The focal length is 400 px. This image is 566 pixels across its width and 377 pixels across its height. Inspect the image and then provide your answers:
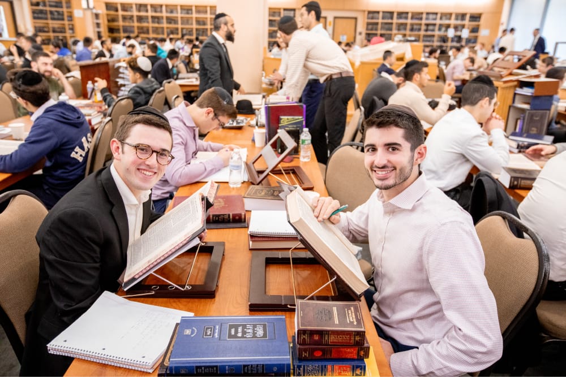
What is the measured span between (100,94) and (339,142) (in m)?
2.95

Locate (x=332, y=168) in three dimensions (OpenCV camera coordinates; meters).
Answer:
(0.30, -0.12, 2.42)

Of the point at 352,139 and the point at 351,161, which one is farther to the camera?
the point at 352,139

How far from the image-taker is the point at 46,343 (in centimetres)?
127

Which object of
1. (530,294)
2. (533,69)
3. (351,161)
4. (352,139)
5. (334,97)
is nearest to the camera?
(530,294)

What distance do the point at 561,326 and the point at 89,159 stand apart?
2885 millimetres

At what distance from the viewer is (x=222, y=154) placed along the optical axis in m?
2.50

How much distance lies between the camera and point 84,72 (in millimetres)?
4820

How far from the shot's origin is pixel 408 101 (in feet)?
13.8

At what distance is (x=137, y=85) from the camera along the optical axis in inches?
193

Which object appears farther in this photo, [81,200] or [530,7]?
[530,7]

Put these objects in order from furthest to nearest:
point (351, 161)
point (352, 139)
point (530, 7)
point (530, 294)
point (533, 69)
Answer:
1. point (530, 7)
2. point (533, 69)
3. point (352, 139)
4. point (351, 161)
5. point (530, 294)

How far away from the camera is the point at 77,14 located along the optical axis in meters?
15.0

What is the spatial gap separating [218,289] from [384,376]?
0.59 m

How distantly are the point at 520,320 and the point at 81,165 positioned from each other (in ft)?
9.03

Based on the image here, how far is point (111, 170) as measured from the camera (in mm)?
1428

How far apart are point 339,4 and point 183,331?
17.1 meters

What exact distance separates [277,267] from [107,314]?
23.4 inches

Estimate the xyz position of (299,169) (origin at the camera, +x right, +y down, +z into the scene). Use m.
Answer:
(0.10, -0.12, 2.51)

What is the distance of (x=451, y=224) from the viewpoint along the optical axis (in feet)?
4.04

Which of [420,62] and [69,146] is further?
[420,62]

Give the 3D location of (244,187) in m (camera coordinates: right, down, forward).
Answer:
(-0.22, 0.00, 2.25)

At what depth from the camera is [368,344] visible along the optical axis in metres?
0.95
